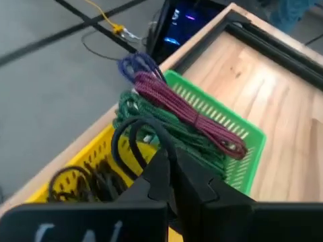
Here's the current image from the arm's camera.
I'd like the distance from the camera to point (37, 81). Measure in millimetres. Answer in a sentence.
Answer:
The depth of point (37, 81) is 1256 mm.
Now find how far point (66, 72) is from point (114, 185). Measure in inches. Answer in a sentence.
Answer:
The Euclidean distance from point (114, 185) to point (66, 72) measures 53 in.
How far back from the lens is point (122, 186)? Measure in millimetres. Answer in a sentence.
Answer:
From where the picture was taken, point (122, 186) is about 203 mm away.
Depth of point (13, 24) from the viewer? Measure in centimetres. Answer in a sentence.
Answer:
Point (13, 24) lies at roughly 145 cm from the camera.
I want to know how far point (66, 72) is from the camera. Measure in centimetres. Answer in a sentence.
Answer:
Point (66, 72) has a depth from the camera of 136 cm.
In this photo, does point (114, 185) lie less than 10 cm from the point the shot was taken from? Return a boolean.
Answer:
False
